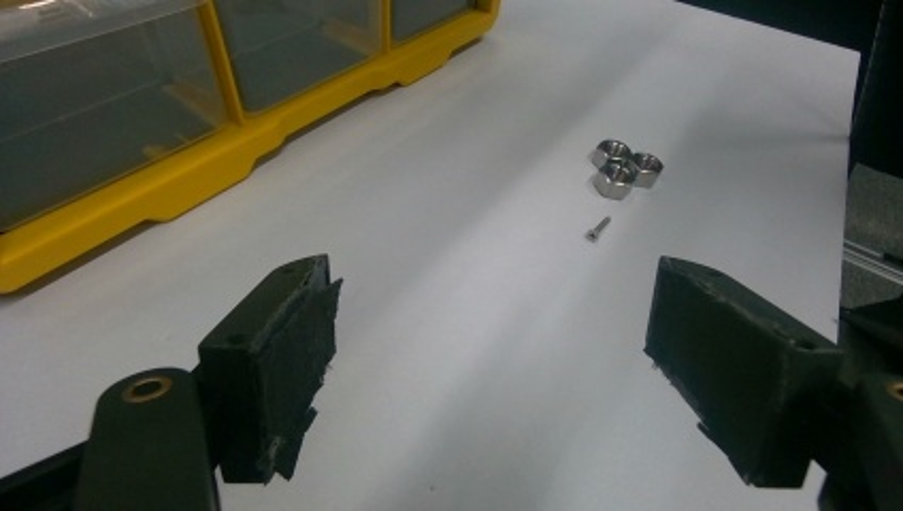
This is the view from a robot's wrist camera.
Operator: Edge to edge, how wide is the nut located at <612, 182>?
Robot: Looks like 2.0 centimetres.
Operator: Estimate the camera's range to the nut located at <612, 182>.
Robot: 27.8 centimetres from the camera.
